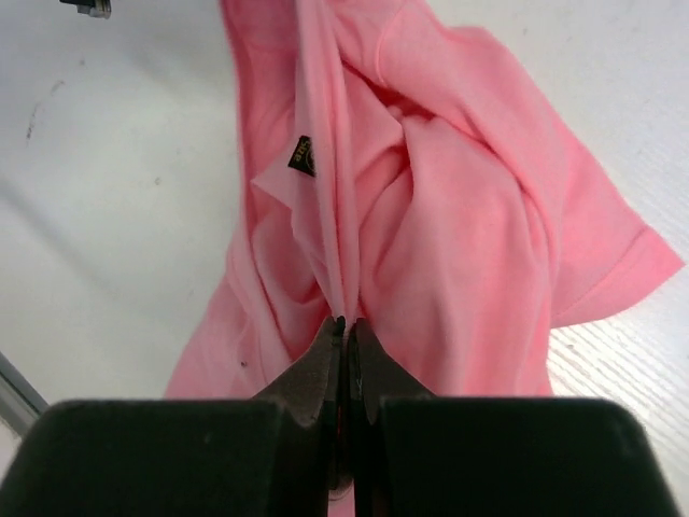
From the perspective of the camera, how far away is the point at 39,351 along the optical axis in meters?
0.250

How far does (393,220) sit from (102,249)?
183 millimetres

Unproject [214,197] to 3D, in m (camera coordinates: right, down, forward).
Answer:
(-0.075, -0.035, 0.234)

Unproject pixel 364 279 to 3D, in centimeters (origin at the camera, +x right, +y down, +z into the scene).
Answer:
(0.5, 0.7, 15.4)

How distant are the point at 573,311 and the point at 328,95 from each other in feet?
0.458

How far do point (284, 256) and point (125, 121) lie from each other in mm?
146

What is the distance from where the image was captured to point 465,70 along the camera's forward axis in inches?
6.89

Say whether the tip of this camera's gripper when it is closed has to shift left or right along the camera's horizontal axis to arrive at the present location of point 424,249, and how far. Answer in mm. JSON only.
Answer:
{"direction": "right", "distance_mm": 28}

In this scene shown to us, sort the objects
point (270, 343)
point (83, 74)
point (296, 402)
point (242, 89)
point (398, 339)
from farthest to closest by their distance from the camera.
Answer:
1. point (83, 74)
2. point (242, 89)
3. point (270, 343)
4. point (398, 339)
5. point (296, 402)

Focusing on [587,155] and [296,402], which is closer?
[296,402]

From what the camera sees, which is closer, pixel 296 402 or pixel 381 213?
pixel 296 402

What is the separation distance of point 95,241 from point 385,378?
0.737 ft

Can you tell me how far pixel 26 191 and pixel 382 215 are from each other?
0.767 feet

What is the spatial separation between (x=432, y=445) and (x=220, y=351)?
0.195 meters

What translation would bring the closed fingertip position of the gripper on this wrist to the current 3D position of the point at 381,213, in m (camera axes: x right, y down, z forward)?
(0.014, -0.041, 0.011)

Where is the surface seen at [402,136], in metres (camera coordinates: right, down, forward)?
(0.020, -0.049, 0.165)

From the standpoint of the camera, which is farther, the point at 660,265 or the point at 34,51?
the point at 34,51

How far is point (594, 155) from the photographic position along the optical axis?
0.658 feet

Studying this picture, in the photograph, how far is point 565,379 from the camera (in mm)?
198

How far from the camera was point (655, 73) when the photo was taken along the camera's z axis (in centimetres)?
19.7

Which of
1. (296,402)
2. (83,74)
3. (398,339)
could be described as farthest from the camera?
(83,74)

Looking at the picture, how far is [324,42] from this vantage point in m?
0.163

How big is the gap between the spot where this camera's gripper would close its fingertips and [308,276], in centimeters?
3.6

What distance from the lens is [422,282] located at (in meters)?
0.144

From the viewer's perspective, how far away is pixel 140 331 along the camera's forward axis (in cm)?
23.9

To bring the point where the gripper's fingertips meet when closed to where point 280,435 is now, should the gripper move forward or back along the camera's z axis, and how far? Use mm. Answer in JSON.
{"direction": "back", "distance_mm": 114}

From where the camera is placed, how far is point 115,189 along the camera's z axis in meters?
0.245
